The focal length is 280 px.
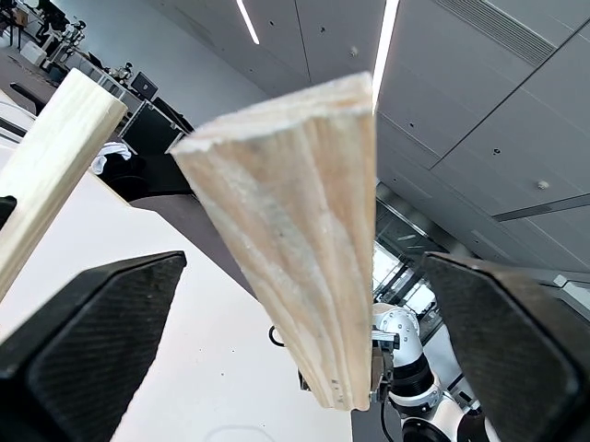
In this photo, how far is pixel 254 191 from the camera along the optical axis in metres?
0.09

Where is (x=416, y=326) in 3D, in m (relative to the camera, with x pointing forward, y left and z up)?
(0.364, -0.150, -0.111)

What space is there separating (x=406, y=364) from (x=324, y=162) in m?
0.35

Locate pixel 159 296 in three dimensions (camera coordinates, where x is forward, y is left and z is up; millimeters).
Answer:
(80, 41, -16)

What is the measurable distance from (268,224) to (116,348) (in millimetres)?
53

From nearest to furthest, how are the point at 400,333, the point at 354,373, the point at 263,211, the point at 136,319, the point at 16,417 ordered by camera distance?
the point at 16,417 < the point at 136,319 < the point at 263,211 < the point at 354,373 < the point at 400,333

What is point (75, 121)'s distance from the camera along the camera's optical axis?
0.594 feet

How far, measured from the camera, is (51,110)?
17.9cm

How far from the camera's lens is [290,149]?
2.95 inches

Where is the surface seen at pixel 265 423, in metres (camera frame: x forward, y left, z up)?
(0.386, 0.050, -0.252)

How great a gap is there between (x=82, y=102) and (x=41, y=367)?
0.667ft

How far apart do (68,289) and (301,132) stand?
0.207 feet

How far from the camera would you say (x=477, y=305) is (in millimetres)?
66

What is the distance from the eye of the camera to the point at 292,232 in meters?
0.10

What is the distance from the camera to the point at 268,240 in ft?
0.32

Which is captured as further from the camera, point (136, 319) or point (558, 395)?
point (136, 319)

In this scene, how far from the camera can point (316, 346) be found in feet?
0.46

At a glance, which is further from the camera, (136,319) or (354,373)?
(354,373)

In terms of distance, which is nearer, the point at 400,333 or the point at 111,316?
the point at 111,316

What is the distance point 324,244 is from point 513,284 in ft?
0.17

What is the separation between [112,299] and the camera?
6.1 cm

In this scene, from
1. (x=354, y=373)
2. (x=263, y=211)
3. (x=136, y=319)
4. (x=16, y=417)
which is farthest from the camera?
(x=354, y=373)

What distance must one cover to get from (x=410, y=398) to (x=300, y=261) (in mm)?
353
